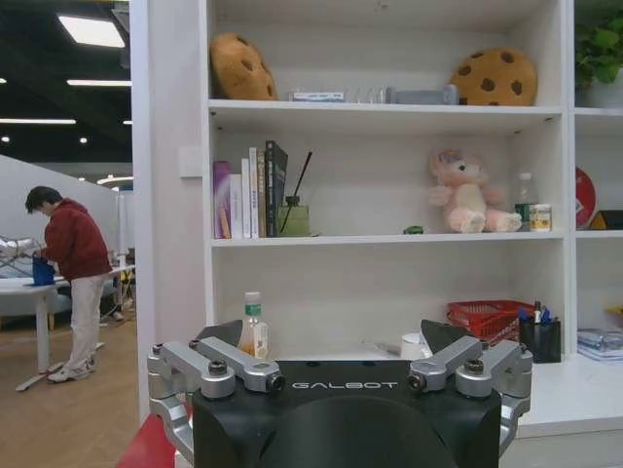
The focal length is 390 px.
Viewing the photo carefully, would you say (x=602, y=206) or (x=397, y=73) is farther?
(x=602, y=206)

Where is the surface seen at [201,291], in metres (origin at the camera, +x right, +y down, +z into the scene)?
(-0.347, 0.160, 1.189)

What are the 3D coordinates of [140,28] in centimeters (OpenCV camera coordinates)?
(-52.2, -63.9, 115.1)

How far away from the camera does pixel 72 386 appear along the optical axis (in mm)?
2839

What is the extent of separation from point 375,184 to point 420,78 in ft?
1.250

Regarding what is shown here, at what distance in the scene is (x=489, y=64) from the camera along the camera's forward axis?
1.159m

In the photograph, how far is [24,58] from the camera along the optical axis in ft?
16.999

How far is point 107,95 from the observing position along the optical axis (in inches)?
238.23

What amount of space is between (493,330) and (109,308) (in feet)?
17.376

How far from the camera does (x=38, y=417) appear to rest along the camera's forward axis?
235.8cm

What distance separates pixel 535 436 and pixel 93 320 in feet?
10.211

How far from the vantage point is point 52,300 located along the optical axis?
442.9 cm

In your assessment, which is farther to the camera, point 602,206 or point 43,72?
point 43,72

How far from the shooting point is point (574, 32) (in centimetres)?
113.1

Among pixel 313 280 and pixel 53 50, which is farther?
pixel 53 50

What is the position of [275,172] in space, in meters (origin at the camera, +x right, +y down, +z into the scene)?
(-0.100, -0.183, 1.046)

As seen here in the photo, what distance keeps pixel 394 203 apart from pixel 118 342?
3.734 meters

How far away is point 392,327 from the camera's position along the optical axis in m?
1.254

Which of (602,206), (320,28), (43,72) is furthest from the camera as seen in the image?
(43,72)

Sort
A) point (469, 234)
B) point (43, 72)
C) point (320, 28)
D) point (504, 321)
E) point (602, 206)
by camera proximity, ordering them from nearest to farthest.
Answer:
point (469, 234) → point (504, 321) → point (320, 28) → point (602, 206) → point (43, 72)

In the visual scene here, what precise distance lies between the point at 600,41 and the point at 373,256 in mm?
889

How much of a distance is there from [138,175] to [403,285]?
896 mm

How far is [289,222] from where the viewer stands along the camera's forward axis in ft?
3.570
